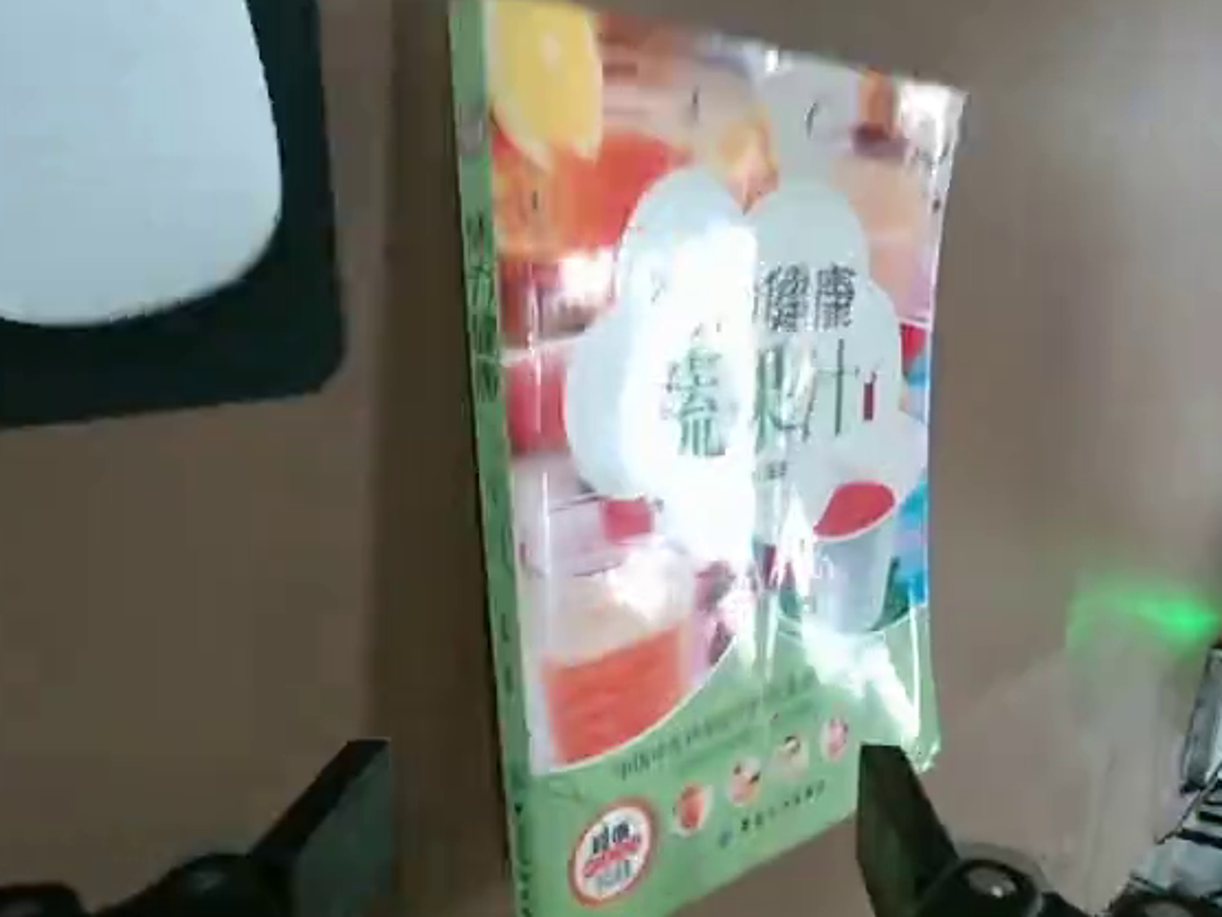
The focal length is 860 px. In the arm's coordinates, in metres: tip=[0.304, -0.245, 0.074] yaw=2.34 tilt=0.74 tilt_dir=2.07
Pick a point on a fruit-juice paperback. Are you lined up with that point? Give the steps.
Fruit-juice paperback: at (704, 214)
Going straight down, the gripper lands at: (439, 618)
Error right in the image ~ 0.078 m
Error up in the image ~ 0.096 m
Image right, in the arm's axes = (cos(yaw), sin(yaw)) = (cos(2.34), sin(2.34)) = (-0.696, 0.718)
Image up, in the arm's axes = (-sin(yaw), cos(yaw)) = (-0.718, -0.696)
Move = error right * image right + error up * image up = 0.078 * (-0.696, 0.718) + 0.096 * (-0.718, -0.696) = (-0.123, -0.011) m
Target = tip + move = (0.304, -0.245) + (-0.123, -0.011) = (0.181, -0.256) m
Distance to move = sqrt((-0.123)**2 + (-0.011)**2) = 0.123 m
Lined up (within 0.02 m)? 0.123 >= 0.02, so no
